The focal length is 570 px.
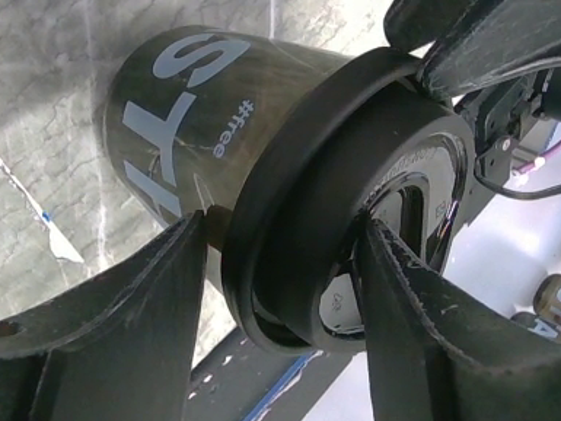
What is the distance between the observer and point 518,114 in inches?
16.70

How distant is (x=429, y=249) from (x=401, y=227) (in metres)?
0.017

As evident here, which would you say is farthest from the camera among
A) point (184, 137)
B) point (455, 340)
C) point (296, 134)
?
point (184, 137)

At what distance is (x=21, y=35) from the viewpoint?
6.51 inches

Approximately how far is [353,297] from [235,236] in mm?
38

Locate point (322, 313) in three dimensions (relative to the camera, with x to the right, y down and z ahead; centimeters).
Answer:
(1.0, 2.4, 13.7)

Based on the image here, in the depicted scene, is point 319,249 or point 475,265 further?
point 475,265

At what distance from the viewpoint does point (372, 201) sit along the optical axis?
0.130 m

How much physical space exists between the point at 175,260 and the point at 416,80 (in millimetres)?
72

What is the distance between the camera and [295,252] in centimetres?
12.7

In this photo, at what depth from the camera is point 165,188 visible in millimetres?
159

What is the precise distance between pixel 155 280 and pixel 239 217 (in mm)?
31

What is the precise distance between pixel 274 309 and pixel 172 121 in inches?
2.23

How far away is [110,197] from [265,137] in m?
0.104

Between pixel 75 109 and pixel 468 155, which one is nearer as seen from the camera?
pixel 468 155

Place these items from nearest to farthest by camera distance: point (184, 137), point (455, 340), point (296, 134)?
point (455, 340) → point (296, 134) → point (184, 137)

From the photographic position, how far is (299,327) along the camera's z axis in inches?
5.40

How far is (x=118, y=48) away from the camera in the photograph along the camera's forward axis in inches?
7.42

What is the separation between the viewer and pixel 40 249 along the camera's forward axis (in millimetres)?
203

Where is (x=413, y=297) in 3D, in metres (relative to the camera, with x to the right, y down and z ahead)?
(0.021, 0.014, 0.092)

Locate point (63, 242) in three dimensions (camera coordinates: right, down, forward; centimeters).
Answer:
(-7.8, 1.1, 20.9)

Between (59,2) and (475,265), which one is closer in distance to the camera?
(59,2)

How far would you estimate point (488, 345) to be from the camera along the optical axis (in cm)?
7.1
